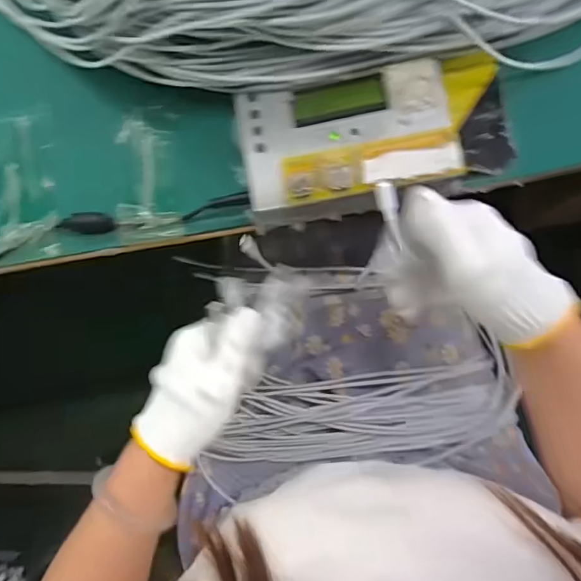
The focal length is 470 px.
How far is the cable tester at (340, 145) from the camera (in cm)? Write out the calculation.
Endpoints: (242, 161), (452, 120)
True size ≈ 15.1 cm
Size in the image = √((452 - 242)² + (161 - 120)²) = 214 px
Distance from the camera = focal length · true size / size in the image = 470 · 15.1 / 214 = 33.2 cm
